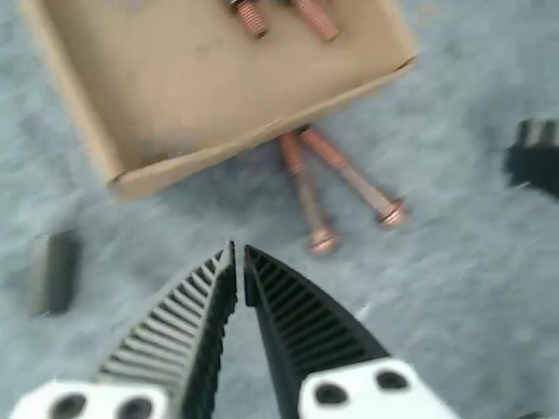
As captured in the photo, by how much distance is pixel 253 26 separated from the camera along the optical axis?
0.200 meters

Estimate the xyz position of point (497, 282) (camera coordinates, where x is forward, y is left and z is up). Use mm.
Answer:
(228, -129, -42)

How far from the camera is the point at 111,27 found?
0.620ft

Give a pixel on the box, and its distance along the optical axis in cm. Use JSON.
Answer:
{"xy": [193, 88], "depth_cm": 19.8}

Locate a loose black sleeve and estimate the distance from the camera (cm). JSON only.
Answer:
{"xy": [53, 271], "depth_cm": 16.8}

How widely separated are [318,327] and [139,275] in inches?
4.50

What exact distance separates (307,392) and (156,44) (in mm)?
177

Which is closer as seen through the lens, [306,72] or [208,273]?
[208,273]

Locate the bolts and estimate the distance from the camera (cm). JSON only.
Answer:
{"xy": [305, 202], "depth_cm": 20.4}

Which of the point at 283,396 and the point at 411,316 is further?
the point at 411,316

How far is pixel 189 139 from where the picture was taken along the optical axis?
0.196m

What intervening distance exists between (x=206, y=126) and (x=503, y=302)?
7.60 inches

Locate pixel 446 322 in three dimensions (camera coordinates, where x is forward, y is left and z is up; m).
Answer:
(0.220, -0.097, -0.063)

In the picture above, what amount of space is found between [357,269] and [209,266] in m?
0.112

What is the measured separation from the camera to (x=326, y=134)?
0.211 metres

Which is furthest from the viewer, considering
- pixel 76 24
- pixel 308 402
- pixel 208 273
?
pixel 76 24

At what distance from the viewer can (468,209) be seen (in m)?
0.226

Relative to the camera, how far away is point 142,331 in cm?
9.5

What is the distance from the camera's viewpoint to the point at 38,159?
0.614ft

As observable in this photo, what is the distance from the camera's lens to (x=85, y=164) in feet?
0.625
